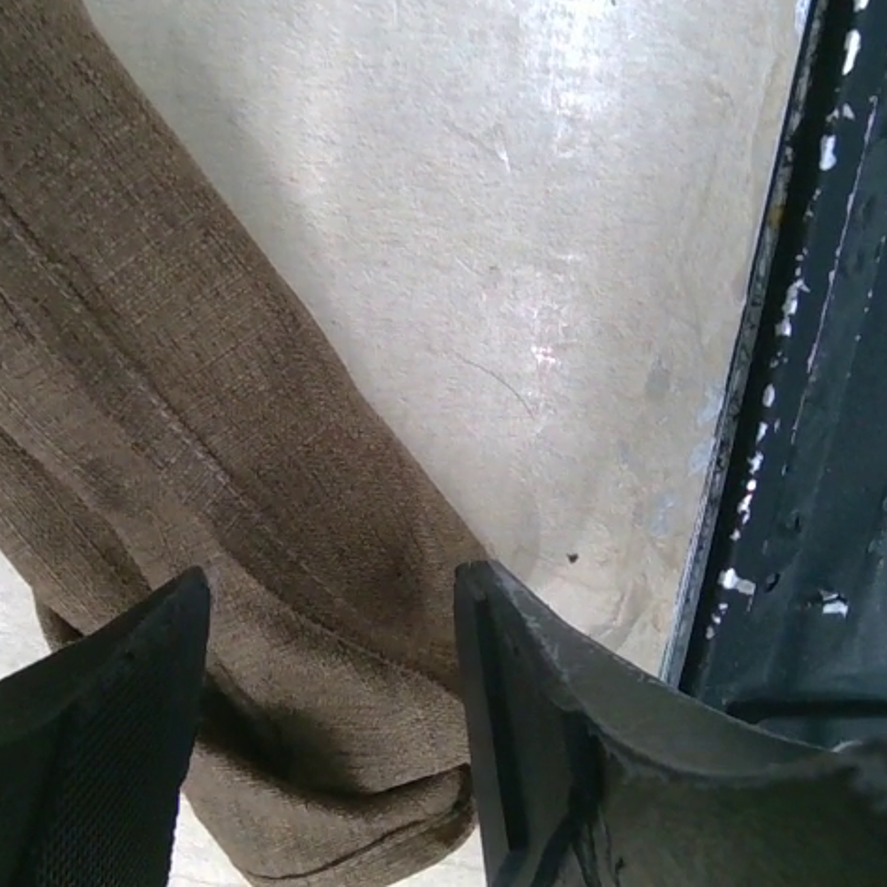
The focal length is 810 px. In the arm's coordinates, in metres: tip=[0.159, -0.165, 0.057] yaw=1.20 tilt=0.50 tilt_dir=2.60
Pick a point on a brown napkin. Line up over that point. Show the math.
Brown napkin: at (68, 319)
Where the gripper would land: (339, 517)
Offset right in the image ≈ -0.051 m
Offset up in the image ≈ 0.043 m
Image right, in the arm's axes = (cos(yaw), sin(yaw)) = (cos(1.20), sin(1.20)) = (0.362, 0.932)
Image up, in the arm's axes = (-sin(yaw), cos(yaw)) = (-0.932, 0.362)
Move = offset right * image right + offset up * image up = -0.051 * (0.362, 0.932) + 0.043 * (-0.932, 0.362) = (-0.059, -0.032) m
New position = tip + move = (0.159, -0.165) + (-0.059, -0.032) = (0.100, -0.197) m
Length of the move = sqrt((-0.059)^2 + (-0.032)^2) = 0.067 m
Lined up before the move (within 0.02 m)? 0.067 >= 0.02, so no
